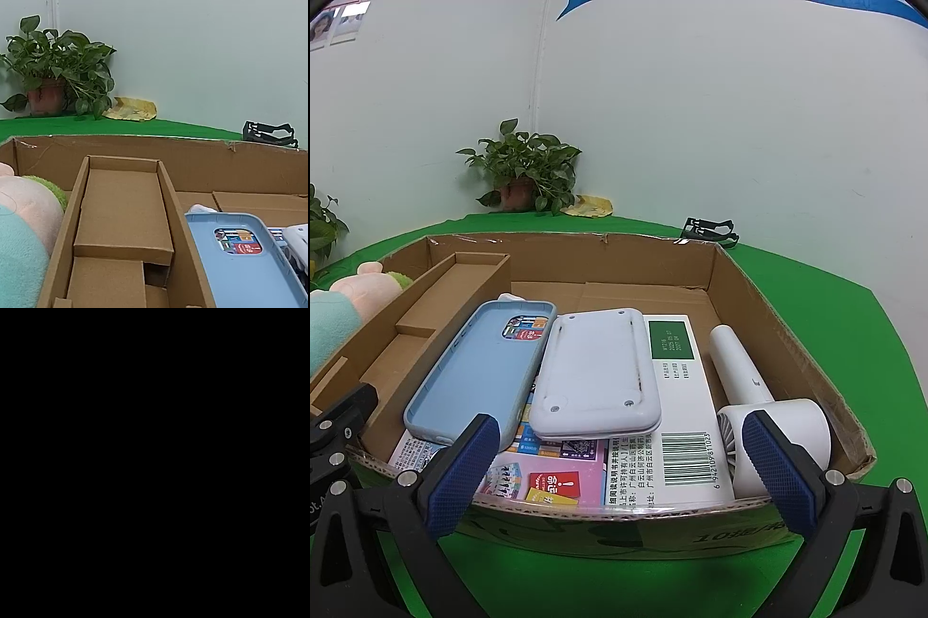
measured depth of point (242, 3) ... 91cm
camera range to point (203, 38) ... 101cm
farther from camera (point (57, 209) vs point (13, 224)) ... point (57, 209)
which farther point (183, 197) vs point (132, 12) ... point (132, 12)
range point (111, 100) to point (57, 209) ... 104cm
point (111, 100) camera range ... 122cm
